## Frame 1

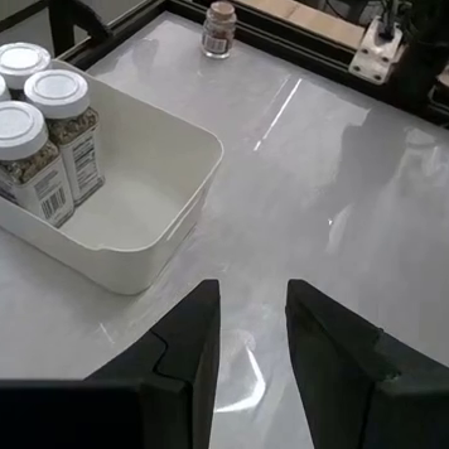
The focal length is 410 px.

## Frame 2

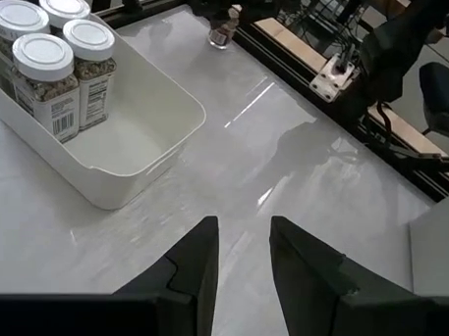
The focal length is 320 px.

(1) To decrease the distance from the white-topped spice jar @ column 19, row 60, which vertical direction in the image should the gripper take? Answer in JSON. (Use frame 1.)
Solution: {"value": "up"}
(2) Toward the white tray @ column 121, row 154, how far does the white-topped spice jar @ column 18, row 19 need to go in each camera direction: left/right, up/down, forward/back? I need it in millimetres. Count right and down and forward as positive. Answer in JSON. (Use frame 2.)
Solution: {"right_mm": 56, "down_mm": 105, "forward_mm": 97}
